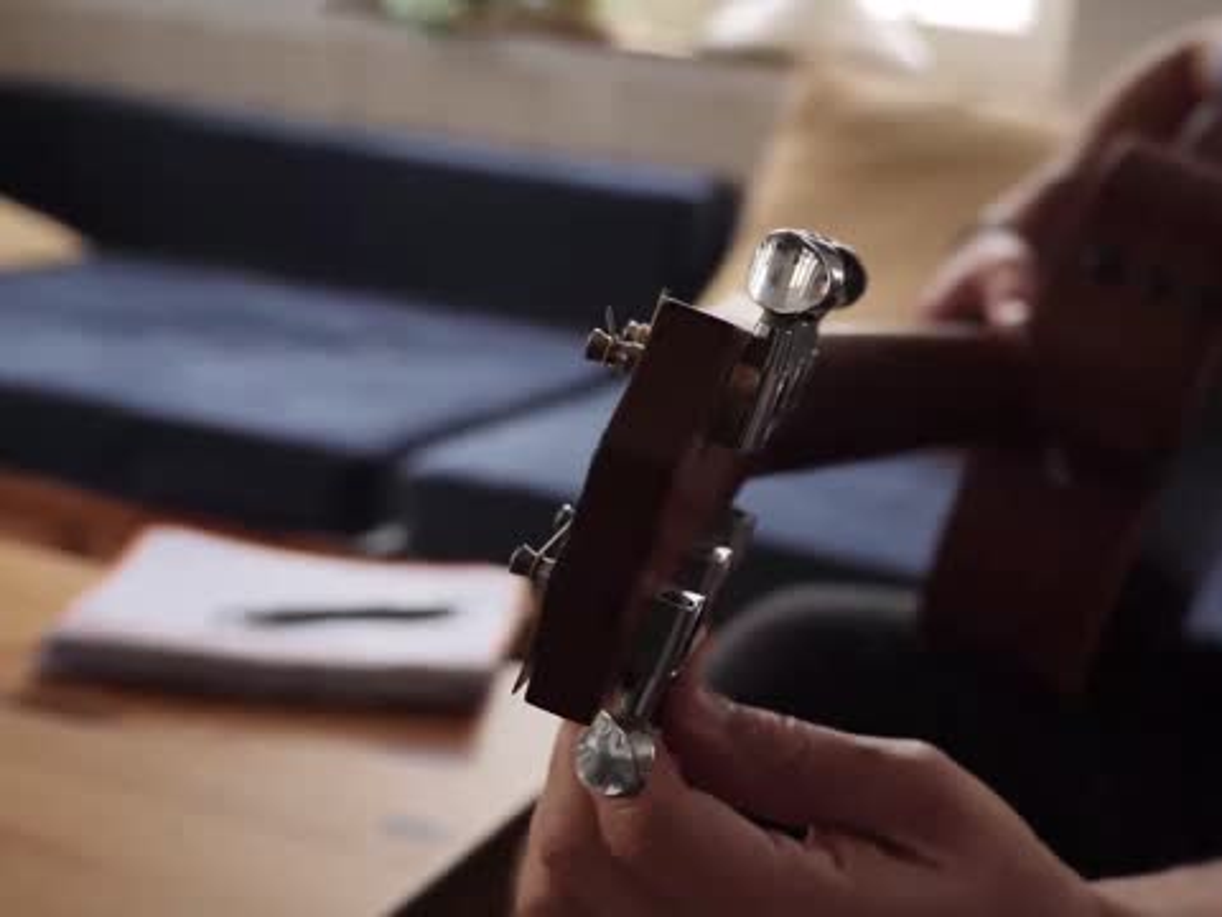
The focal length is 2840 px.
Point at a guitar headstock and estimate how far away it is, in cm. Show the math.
Position in the image: (668, 495)
Edge pixels: (581, 775), (785, 230)
Size in pixels = √((785 − 581)² + (775 − 230)²) = 582 px
True size ≈ 16.6 cm
Depth = focal length × true size / size in pixels = 2840 × 16.6 / 582 = 81.0 cm
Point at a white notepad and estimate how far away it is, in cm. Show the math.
Position in the image: (301, 661)
Edge pixels: (62, 620), (515, 630)
Size in pixels = √((515 − 62)² + (630 − 620)²) = 453 px
True size ≈ 20.7 cm
Depth = focal length × true size / size in pixels = 2840 × 20.7 / 453 = 129.8 cm
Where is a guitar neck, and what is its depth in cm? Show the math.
Position in the image: (907, 396)
Edge pixels: (777, 429), (1029, 373)
Size in pixels = √((1029 − 777)² + (429 − 373)²) = 258 px
True size ≈ 10.8 cm
Depth = focal length × true size / size in pixels = 2840 × 10.8 / 258 = 118.9 cm
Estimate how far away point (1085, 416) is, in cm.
123.0
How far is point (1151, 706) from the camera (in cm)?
125.8
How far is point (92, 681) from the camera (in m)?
1.299
